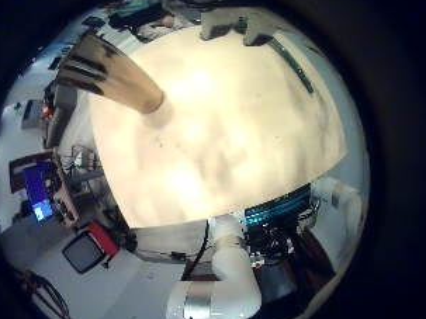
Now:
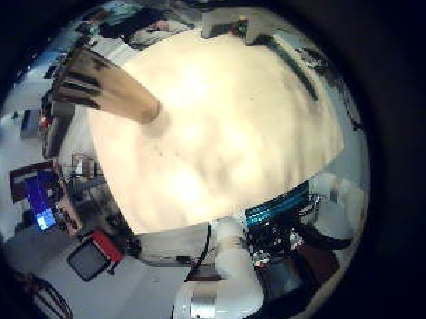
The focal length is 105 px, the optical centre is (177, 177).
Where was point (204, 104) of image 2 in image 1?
[209, 98]
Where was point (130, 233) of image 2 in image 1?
[126, 227]
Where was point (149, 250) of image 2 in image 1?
[145, 245]
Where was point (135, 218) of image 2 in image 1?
[133, 212]
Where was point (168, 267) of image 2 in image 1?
[163, 263]
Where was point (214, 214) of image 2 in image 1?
[213, 211]
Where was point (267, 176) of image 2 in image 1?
[269, 175]
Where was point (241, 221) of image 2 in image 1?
[240, 220]
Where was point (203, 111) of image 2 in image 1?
[207, 105]
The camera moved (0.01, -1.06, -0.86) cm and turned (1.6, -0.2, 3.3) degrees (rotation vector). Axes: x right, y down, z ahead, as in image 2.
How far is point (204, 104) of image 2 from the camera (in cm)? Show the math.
Same point in image 1: (209, 98)
Lens distortion: too large to triangulate
Depth: about 26.3 cm
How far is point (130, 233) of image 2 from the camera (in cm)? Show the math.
Same point in image 1: (126, 227)
Lens distortion: too large to triangulate
Depth: about 146.0 cm
